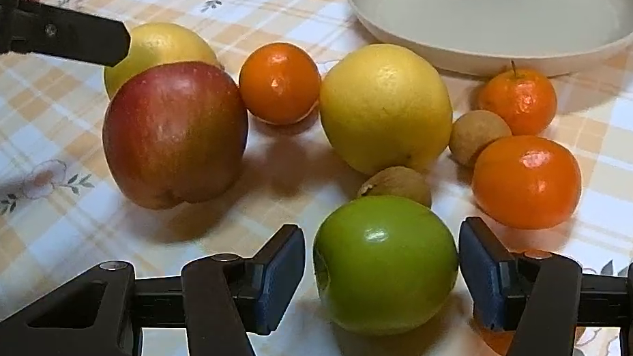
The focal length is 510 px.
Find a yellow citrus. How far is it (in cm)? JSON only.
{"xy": [385, 108], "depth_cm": 19.6}
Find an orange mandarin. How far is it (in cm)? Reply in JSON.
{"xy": [526, 181], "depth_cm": 18.2}
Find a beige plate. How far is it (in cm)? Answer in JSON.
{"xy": [576, 34], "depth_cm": 30.3}
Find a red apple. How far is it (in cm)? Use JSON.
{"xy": [175, 133], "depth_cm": 18.8}
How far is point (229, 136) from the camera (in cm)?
20.4
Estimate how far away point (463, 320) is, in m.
0.167
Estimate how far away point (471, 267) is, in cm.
11.9
